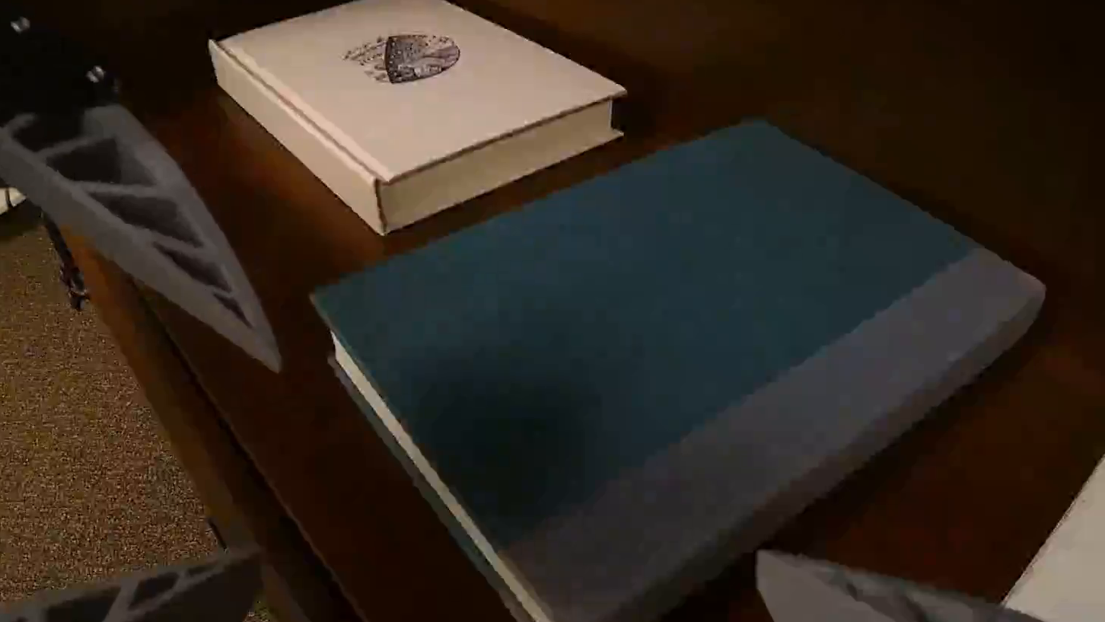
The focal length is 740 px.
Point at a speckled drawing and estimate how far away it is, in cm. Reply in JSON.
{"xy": [396, 58], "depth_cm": 43.8}
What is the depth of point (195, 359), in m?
0.306
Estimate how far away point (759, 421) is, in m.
0.230
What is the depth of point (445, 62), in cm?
43.3
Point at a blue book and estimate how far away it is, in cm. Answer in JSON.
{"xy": [633, 367], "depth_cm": 25.0}
